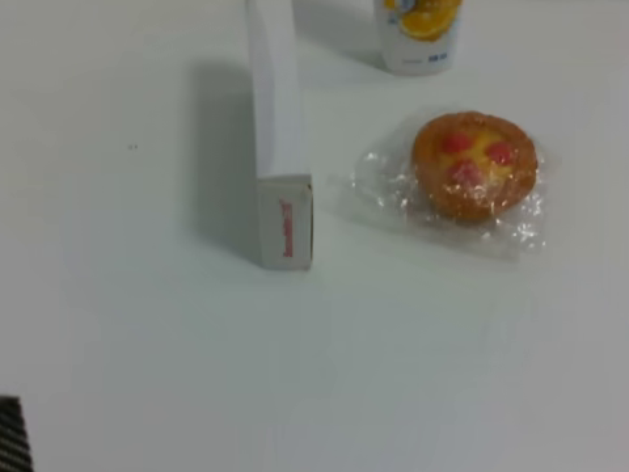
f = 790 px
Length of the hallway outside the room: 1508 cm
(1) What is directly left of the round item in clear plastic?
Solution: A long, narrow white box is to its left.
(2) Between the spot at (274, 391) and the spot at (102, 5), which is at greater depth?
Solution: I think the spot at (102, 5).
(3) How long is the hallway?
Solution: 1508 cm
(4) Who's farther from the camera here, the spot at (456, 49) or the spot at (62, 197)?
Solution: The spot at (456, 49), it's more distant.
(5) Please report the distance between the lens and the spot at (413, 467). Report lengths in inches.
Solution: It's about 14.5 in away.
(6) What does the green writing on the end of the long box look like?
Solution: The writing on the end of the box is red, not green.
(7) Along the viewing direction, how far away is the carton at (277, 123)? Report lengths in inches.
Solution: Approximately 16.3 in.
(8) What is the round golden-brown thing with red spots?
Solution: It looks like a small pizza or pastry in a clear plastic wrapper.
